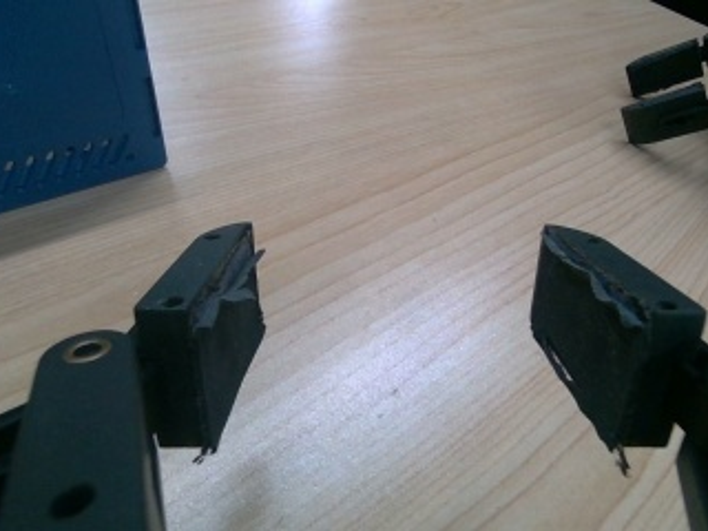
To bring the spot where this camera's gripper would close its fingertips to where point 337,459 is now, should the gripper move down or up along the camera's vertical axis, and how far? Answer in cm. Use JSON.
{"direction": "down", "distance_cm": 5.9}

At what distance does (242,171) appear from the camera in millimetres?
213

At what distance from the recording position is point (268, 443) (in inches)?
5.36

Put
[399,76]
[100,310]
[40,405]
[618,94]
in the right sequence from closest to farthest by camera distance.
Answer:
[40,405]
[100,310]
[399,76]
[618,94]

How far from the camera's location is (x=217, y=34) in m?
0.30

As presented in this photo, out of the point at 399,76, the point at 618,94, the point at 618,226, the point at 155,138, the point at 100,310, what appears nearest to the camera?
the point at 100,310

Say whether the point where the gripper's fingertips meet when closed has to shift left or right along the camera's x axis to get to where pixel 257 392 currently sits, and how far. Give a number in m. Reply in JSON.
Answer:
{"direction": "left", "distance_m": 0.037}

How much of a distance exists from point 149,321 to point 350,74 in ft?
0.81

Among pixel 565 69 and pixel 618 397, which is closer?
pixel 618 397

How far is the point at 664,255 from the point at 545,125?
0.10 metres

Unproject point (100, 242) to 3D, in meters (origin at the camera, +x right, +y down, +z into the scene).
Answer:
(-0.092, -0.008, 0.176)

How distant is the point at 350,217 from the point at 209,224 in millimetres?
57

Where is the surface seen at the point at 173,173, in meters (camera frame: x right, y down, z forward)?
(-0.077, -0.039, 0.206)

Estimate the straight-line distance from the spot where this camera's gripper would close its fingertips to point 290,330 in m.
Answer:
0.07

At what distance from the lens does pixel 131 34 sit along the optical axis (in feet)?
0.54

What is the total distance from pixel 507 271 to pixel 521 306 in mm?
18

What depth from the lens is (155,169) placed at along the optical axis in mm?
206

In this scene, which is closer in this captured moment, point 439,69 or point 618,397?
point 618,397

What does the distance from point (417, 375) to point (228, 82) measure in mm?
190

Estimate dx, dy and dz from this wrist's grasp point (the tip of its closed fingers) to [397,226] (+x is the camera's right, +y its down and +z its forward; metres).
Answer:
(0.011, -0.012, 0.095)

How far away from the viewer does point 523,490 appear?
0.447 feet

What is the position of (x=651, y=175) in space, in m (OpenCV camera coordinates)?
(0.162, -0.049, 0.256)

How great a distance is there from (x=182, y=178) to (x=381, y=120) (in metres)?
0.11

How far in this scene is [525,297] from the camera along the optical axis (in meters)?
0.19

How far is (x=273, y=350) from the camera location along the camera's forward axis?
15.6cm

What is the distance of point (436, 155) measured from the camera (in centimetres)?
24.1

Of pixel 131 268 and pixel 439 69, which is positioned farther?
pixel 439 69
